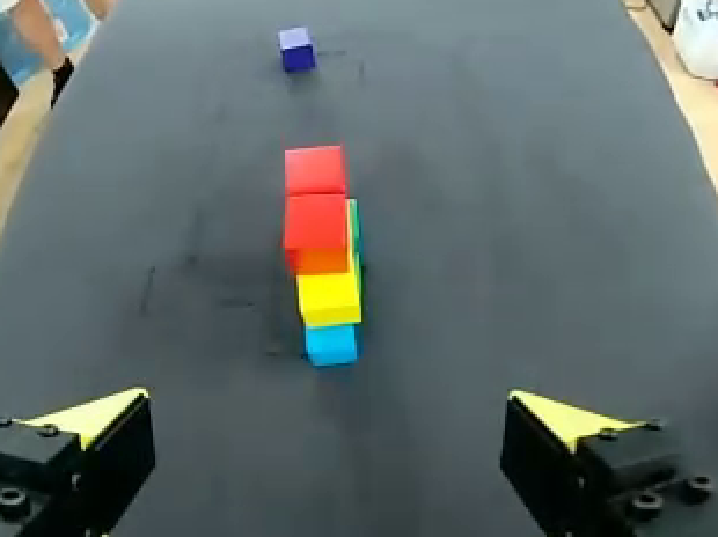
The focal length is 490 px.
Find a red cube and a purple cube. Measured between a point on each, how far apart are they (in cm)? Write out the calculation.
Red cube: pixel (311, 170), depth ≈ 25.6 cm
Purple cube: pixel (295, 42), depth ≈ 45.0 cm
Difference in the image plane ≈ 14.7 cm
Depth difference = 45.0 − 25.6 = 19.4 cm
Distance = √(difference in the image plane² + depth difference²) = √(14.7² + 19.4²) = 24.3 cm
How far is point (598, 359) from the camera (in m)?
0.29
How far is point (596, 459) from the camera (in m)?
0.07
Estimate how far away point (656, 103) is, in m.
0.41
